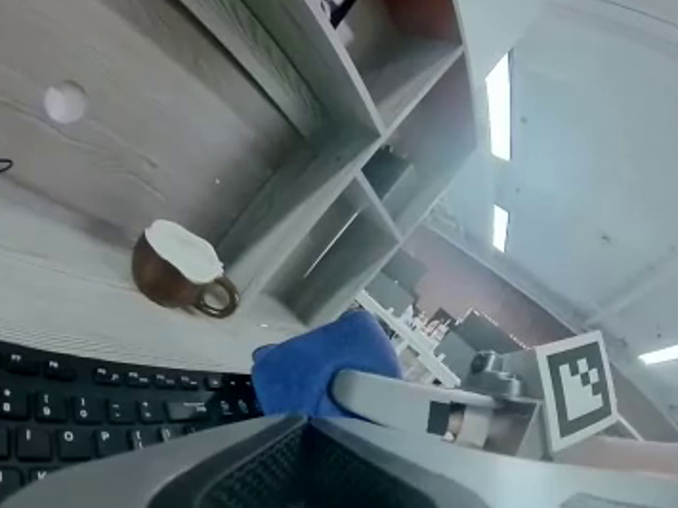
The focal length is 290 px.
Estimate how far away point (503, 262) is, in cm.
448.6
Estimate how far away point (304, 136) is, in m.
0.444
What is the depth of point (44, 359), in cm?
11.9
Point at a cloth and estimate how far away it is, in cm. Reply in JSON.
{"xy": [295, 373], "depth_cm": 19.5}
